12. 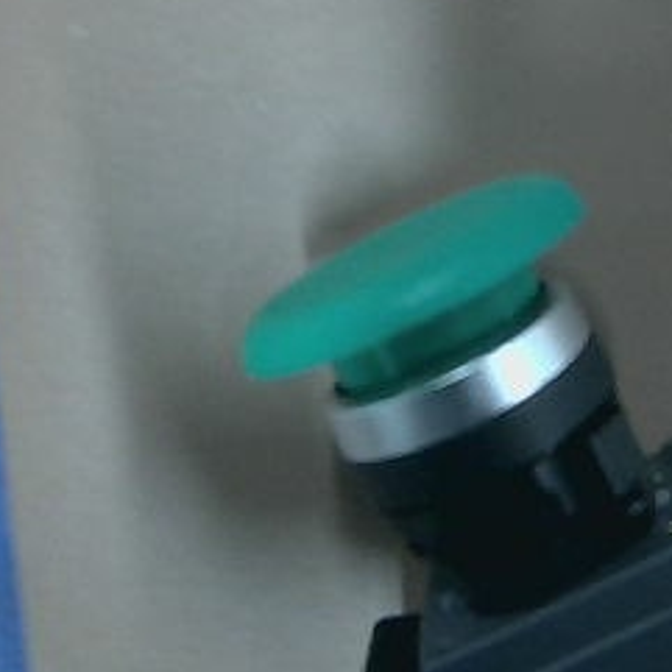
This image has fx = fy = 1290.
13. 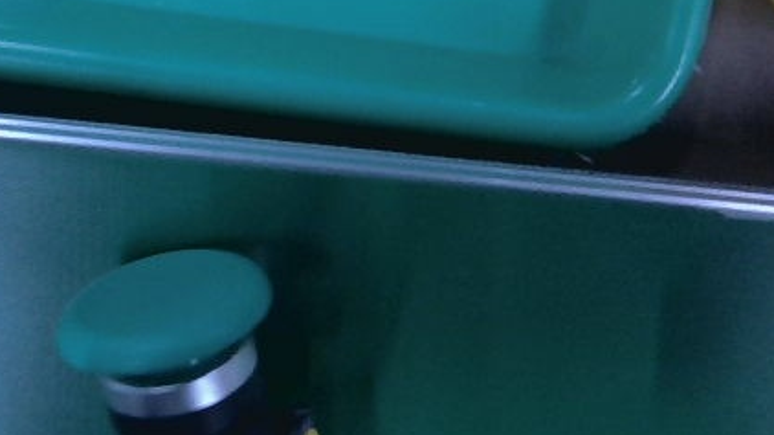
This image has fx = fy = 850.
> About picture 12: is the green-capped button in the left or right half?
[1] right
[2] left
1
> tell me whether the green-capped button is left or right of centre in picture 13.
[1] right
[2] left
2
